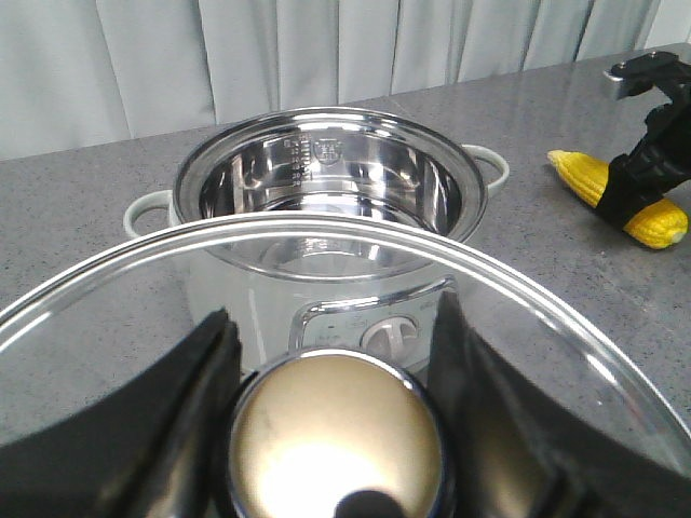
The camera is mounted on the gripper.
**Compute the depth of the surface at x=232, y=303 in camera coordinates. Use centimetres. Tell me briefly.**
Looking through the camera, the surface at x=232, y=303 is about 29.7 centimetres away.

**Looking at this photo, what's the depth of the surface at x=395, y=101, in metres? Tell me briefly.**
The surface at x=395, y=101 sits 0.833 metres from the camera.

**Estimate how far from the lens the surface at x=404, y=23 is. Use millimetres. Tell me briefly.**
From where the picture was taken, the surface at x=404, y=23 is about 788 millimetres away.

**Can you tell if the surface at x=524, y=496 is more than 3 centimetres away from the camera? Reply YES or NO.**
YES

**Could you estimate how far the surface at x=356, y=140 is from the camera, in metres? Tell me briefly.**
From where the picture was taken, the surface at x=356, y=140 is about 0.494 metres away.

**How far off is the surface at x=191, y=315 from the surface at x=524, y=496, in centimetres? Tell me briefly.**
Straight-line distance, the surface at x=524, y=496 to the surface at x=191, y=315: 32.4 centimetres.

